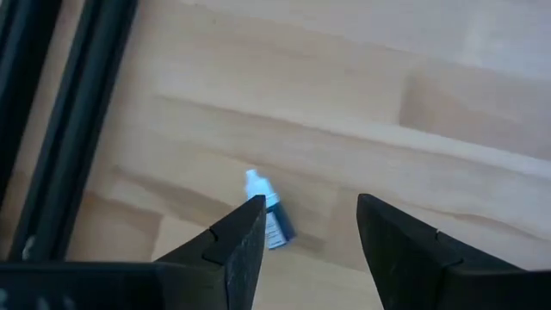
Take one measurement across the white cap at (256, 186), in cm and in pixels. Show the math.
Physical span ≈ 2.7 cm
Edge pixels: (246, 171), (269, 206)
Span in the image = √((269 - 246)² + (206 - 171)²) = 42 px
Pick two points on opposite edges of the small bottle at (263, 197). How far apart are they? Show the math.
Physical span ≈ 5.0 cm
Edge pixels: (253, 170), (283, 245)
Span in the image = √((283 - 253)² + (245 - 170)²) = 81 px
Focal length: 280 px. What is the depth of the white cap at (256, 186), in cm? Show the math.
Depth = focal length · physical span / span in the image = 280 · 2.7 / 42 = 18.0 cm
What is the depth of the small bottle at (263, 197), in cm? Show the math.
Depth = focal length · physical span / span in the image = 280 · 5.0 / 81 = 17.3 cm
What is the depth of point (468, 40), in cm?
17.6
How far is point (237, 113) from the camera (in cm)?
18.3
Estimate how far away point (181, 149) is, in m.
0.18
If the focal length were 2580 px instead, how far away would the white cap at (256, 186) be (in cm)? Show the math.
Depth = focal length · physical span / span in the image = 2580 · 2.7 / 42 = 165.9 cm
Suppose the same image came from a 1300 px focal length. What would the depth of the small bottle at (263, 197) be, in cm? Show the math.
Depth = focal length · physical span / span in the image = 1300 · 5.0 / 81 = 80.2 cm
